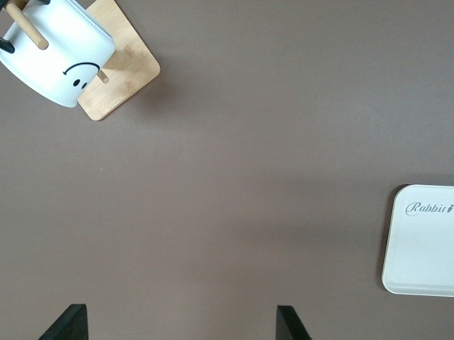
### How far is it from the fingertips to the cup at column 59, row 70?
About 11.1in straight-line.

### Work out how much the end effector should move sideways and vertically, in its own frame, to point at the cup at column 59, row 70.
Shift 5.2in left and 7.1in up.

